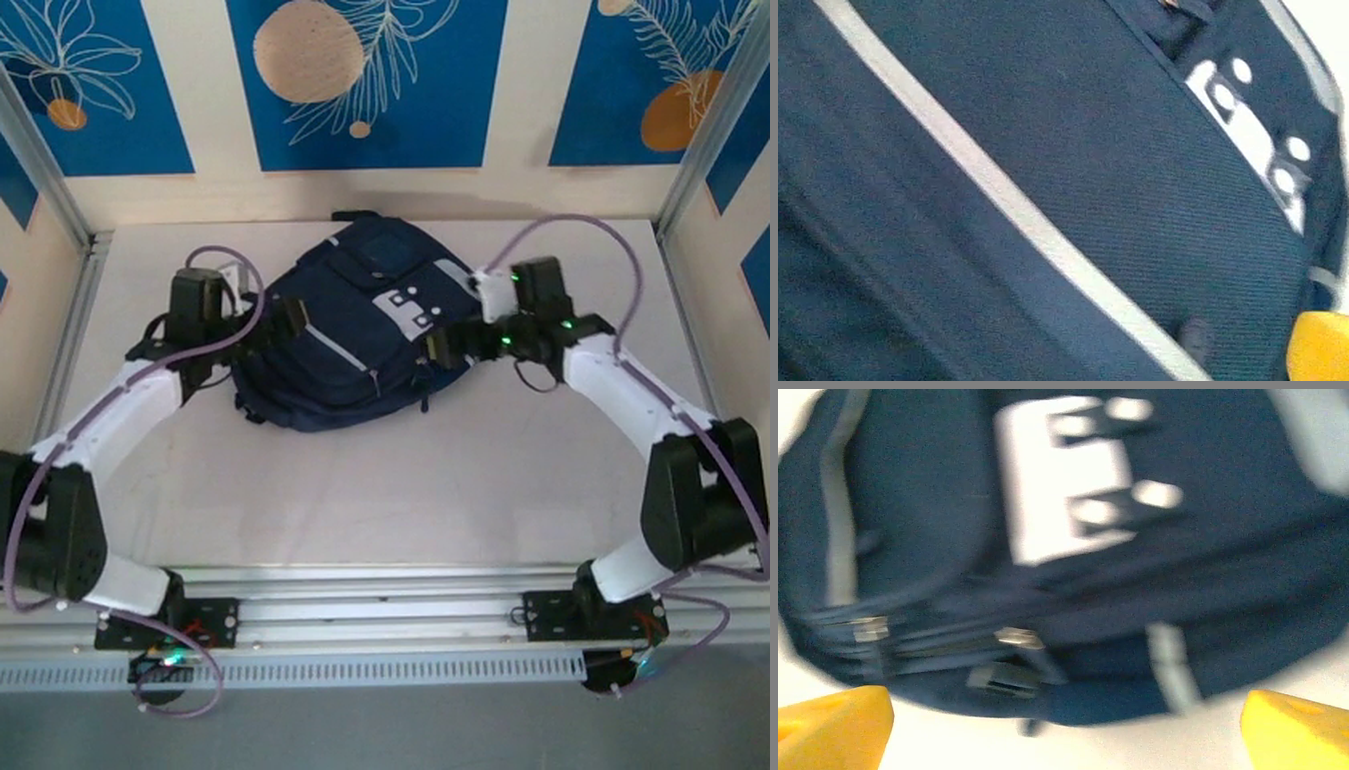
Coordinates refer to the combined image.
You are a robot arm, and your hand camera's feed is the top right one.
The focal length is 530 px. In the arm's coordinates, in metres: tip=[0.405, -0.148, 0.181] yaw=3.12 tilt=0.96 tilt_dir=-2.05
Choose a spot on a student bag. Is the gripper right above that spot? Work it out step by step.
Student bag: at (1028, 160)
Spot straight below the gripper: (865, 348)
Offset right in the image ≈ 0.047 m
Offset up in the image ≈ 0.066 m
Image right, in the arm's axes = (cos(yaw), sin(yaw)) = (cos(3.12), sin(3.12)) = (-1.000, 0.022)
Image up, in the arm's axes = (-sin(yaw), cos(yaw)) = (-0.022, -1.000)
Move = offset right × image right + offset up × image up = 0.047 × (-1.000, 0.022) + 0.066 × (-0.022, -1.000) = (-0.048, -0.065) m
Goal = tip + move = (0.405, -0.148) + (-0.048, -0.065) = (0.357, -0.213) m
Distance to move = √((-0.048)² + (-0.065)²) = 0.081 m
Lined up (within 0.02 m)? 0.081 ≥ 0.02, so no
